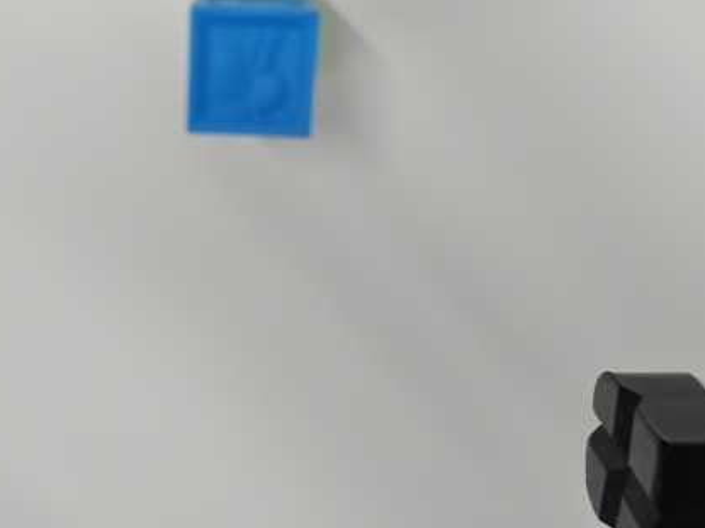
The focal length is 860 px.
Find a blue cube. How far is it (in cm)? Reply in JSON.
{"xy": [252, 29], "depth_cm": 35.9}
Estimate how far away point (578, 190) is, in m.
0.485
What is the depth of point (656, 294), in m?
0.503
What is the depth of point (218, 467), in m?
0.531
